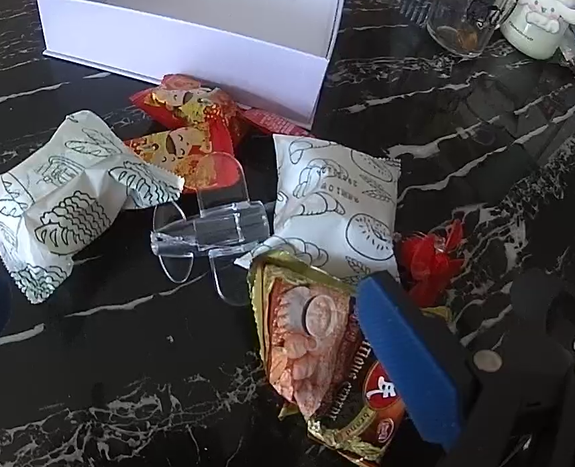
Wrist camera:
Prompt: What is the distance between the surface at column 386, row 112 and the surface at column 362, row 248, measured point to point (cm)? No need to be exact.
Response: Somewhere around 16 centimetres.

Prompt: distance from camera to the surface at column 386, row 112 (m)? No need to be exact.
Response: 0.32 metres, roughly.

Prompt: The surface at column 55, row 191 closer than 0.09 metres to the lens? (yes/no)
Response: No

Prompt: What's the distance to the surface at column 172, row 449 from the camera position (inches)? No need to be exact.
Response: It's 7 inches away.

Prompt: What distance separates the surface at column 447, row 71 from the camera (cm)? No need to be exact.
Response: Depth: 37 centimetres.

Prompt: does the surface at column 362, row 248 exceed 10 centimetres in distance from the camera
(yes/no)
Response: Yes

